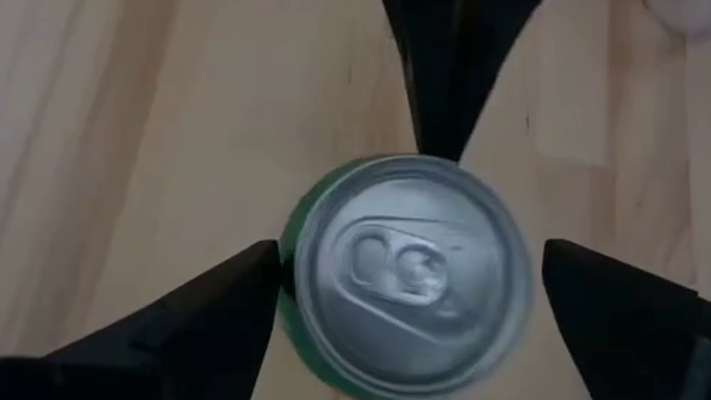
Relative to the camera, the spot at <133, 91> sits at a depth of twenty-three centimetres.
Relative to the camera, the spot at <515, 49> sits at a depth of twenty-five centimetres.
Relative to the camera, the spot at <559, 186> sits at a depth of twenty-four centimetres.
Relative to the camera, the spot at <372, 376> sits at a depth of ten centimetres.
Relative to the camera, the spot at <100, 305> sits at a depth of twenty-one centimetres.
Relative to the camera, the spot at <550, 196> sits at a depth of twenty-four centimetres.
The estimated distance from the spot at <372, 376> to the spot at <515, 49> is twenty-one centimetres.
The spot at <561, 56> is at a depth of twenty-six centimetres.
